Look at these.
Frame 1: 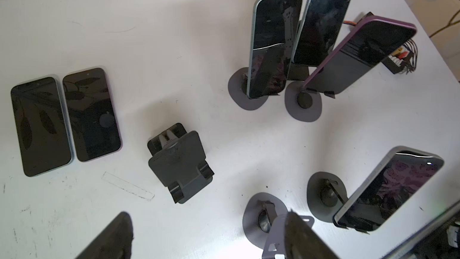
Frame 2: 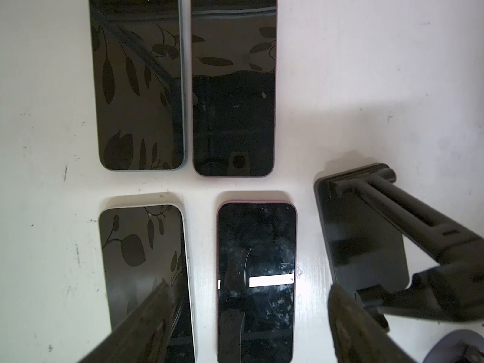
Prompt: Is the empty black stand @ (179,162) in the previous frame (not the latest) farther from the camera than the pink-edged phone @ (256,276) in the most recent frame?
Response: yep

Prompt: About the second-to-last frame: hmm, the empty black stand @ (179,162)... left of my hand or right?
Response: left

